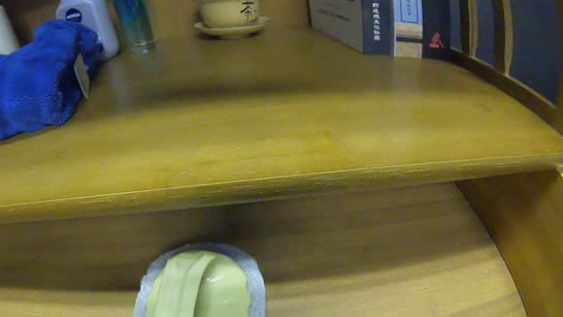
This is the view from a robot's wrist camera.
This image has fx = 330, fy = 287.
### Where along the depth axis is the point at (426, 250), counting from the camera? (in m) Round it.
That's 0.23 m.

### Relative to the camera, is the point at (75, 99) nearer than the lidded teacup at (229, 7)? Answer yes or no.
yes

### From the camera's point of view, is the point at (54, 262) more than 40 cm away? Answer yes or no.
no

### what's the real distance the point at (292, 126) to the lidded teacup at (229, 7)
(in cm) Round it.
Looks like 26 cm.

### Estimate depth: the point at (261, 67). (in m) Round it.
About 0.26 m from the camera.

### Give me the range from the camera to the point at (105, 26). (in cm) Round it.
About 33 cm.

